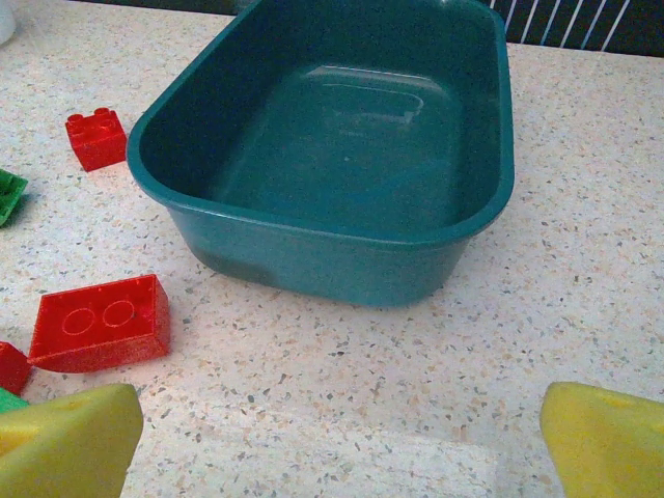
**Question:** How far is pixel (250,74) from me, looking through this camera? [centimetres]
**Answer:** around 27.0 centimetres

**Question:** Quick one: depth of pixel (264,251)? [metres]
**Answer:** around 0.165 metres

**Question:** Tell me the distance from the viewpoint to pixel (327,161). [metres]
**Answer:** around 0.264 metres

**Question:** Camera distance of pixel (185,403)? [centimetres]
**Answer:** around 16.8 centimetres

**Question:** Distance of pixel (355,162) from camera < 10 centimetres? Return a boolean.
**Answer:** false

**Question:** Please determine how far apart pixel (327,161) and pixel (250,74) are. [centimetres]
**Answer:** around 7.9 centimetres

